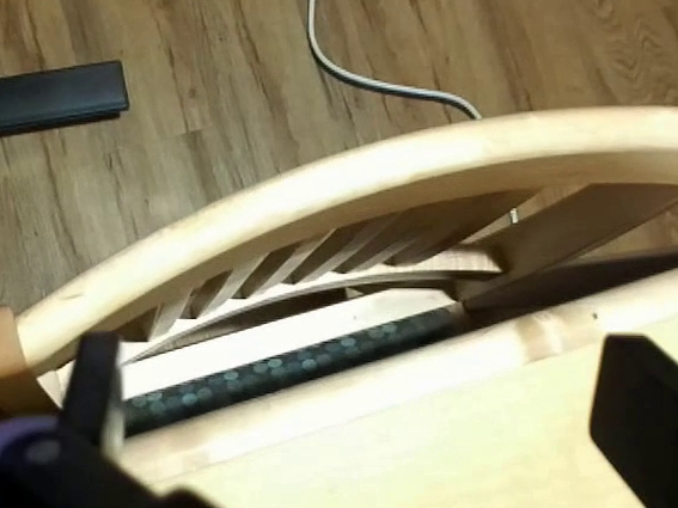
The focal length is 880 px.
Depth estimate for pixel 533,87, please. Approx. 5.0 feet
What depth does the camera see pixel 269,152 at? Approx. 4.5 feet
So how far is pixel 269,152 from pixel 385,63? Approx. 0.8 feet
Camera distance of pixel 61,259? Approx. 4.1 feet
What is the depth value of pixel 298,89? Approx. 4.5 feet
